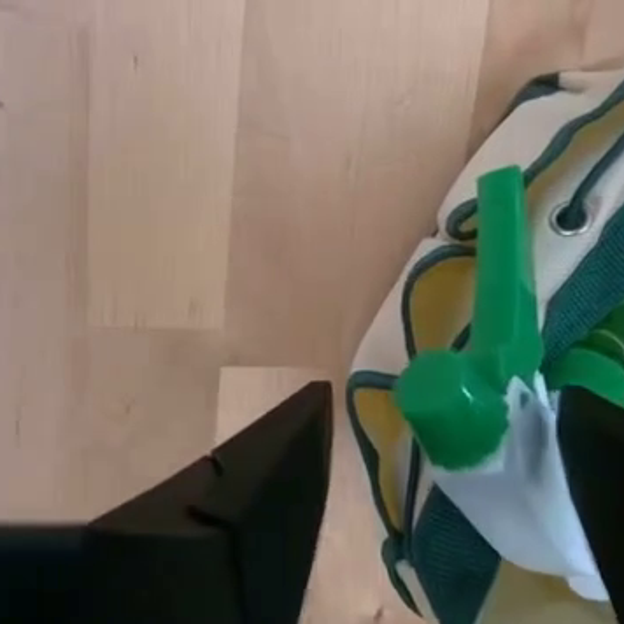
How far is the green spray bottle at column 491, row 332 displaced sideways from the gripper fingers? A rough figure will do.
Right: 6mm
